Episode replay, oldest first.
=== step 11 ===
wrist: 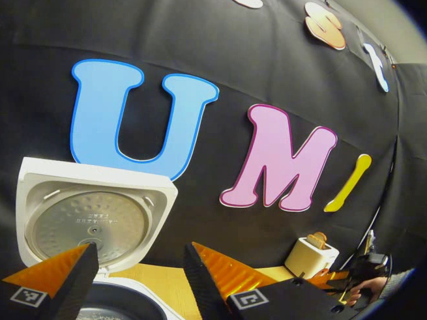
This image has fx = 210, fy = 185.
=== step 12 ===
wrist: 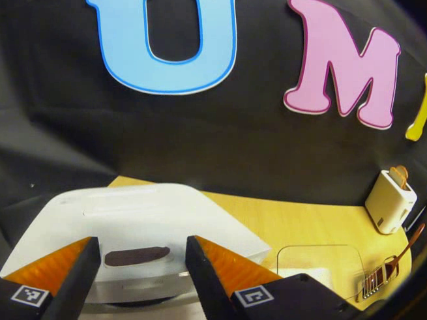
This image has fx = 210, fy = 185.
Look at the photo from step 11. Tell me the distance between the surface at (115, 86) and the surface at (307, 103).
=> Looks like 514 mm.
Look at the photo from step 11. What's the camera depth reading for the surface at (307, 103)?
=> About 546 mm from the camera.
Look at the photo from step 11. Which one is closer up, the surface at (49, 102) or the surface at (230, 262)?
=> That would be the surface at (230, 262).
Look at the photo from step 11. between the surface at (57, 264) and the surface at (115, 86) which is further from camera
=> the surface at (115, 86)
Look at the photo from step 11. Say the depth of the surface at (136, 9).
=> The surface at (136, 9) sits about 377 mm away.
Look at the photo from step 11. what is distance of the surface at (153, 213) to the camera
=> Roughly 348 mm.
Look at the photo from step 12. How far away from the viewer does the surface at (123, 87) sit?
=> It's 404 mm away.
